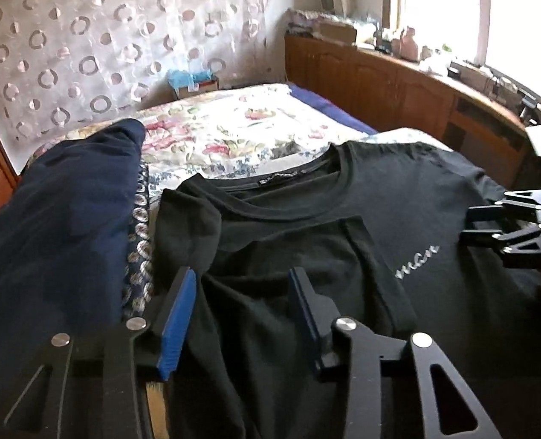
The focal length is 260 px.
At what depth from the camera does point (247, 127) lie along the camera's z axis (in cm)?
97.2

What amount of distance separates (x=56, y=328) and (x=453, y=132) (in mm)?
1631

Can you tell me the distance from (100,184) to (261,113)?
3.261 ft

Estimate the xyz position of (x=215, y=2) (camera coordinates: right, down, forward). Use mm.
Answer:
(-343, -1540, 1368)

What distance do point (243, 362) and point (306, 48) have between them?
2.10 meters

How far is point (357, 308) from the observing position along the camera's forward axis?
18.4 cm

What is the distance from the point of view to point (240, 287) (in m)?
0.18

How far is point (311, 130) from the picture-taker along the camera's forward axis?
0.96 m

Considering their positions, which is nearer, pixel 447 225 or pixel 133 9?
pixel 447 225

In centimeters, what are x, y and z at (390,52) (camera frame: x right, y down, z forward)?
(84.9, -110.6, 138.3)

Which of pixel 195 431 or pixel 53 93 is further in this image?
pixel 53 93

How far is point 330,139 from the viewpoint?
0.91 metres

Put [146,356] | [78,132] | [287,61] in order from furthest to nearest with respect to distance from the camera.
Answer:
[287,61] > [78,132] > [146,356]

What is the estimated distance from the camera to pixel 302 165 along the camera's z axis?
12.34 inches

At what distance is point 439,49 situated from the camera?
44.57 inches

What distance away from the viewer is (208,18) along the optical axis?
1438 millimetres

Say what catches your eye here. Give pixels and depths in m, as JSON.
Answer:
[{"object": "floral-quilted bed", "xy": [239, 128], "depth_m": 0.959}]

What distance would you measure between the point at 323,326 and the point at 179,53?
199.8cm
